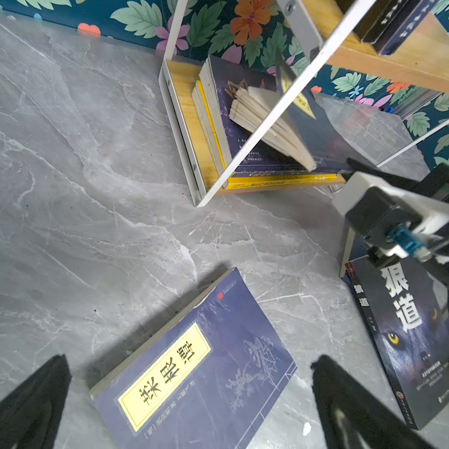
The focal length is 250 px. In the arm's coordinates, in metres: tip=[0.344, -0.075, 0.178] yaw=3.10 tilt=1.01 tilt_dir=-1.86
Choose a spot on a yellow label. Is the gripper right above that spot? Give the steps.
Yellow label: at (146, 395)
Going straight down, the gripper lands at: (127, 373)
Gap right in the image: about 0.019 m
Gap up in the image: about -0.015 m
Image right, in the arm's axes = (cos(yaw), sin(yaw)) = (cos(3.10), sin(3.10)) = (-0.999, 0.042)
Image up, in the arm's axes = (-sin(yaw), cos(yaw)) = (-0.042, -0.999)
Move = gap right * image right + gap up * image up = 0.019 * (-0.999, 0.042) + (-0.015) * (-0.042, -0.999) = (-0.018, 0.016) m
Goal = tip + move = (0.344, -0.075) + (-0.018, 0.016) = (0.326, -0.059) m
Distance to move = sqrt((-0.018)^2 + 0.016^2) = 0.024 m
Lined up (within 0.02 m)? 0.024 >= 0.02, so no
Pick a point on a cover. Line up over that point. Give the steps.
Cover: at (196, 395)
Going straight down, the gripper lands at: (127, 373)
Gap right in the image: about 0.069 m
Gap up in the image: about -0.017 m
Image right, in the arm's axes = (cos(yaw), sin(yaw)) = (cos(3.10), sin(3.10)) = (-0.999, 0.042)
Image up, in the arm's axes = (-sin(yaw), cos(yaw)) = (-0.042, -0.999)
Move = gap right * image right + gap up * image up = 0.069 * (-0.999, 0.042) + (-0.017) * (-0.042, -0.999) = (-0.068, 0.020) m
Goal = tip + move = (0.344, -0.075) + (-0.068, 0.020) = (0.276, -0.055) m
Distance to move = sqrt((-0.068)^2 + 0.020^2) = 0.071 m
Already lined up (within 0.02 m)? 0.071 >= 0.02, so no
